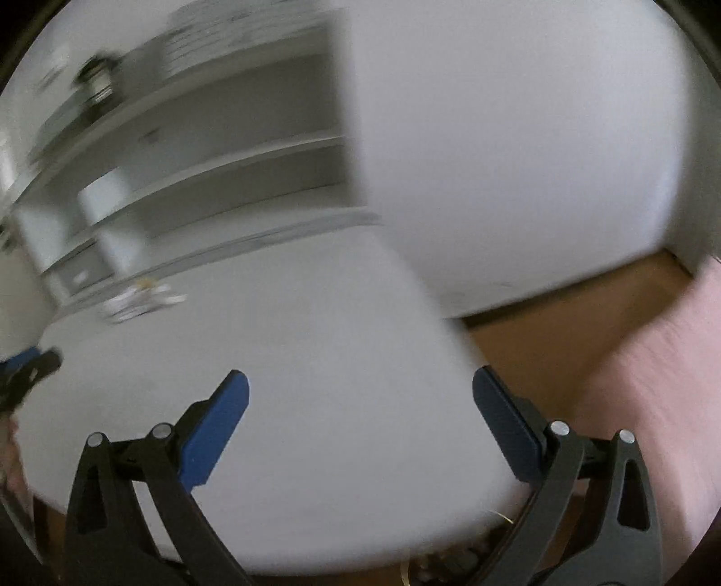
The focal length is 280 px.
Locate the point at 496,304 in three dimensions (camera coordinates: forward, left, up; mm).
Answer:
(1016, -541, -39)

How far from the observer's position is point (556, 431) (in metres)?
0.06

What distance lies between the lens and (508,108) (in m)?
0.51

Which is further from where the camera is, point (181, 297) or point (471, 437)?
point (181, 297)

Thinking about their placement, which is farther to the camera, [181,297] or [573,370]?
[573,370]

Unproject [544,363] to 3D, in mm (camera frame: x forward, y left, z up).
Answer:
(846, -684, -256)

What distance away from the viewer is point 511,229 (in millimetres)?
776

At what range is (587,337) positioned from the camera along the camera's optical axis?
88.4cm

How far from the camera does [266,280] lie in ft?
1.16

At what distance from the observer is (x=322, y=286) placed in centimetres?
33.6

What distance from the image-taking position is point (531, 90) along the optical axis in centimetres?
47.6

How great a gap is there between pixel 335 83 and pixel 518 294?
1002mm

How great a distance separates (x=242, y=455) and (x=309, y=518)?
78mm

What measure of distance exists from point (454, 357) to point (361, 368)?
8.1cm

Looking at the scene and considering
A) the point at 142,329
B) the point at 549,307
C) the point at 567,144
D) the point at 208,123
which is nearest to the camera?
the point at 142,329

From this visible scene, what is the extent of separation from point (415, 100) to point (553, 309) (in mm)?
1046

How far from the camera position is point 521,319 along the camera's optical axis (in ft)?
3.33

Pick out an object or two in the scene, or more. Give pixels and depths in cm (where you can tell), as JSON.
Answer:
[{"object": "gold-rimmed bin", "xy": [451, 564]}, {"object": "pink bed", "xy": [667, 406]}, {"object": "white wall", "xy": [518, 158], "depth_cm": 61.1}]
